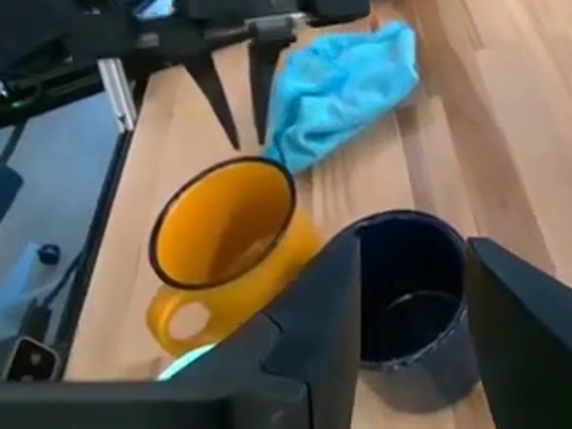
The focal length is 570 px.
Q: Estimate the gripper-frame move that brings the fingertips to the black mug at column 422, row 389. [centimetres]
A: Right: 2.2 centimeters, then down: 18.0 centimeters, then forward: 16.5 centimeters.
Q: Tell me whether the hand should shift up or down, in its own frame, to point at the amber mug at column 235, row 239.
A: Down.
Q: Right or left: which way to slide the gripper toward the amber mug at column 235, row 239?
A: Left.
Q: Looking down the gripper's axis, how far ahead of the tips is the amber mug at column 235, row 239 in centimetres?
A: 29.8 centimeters.
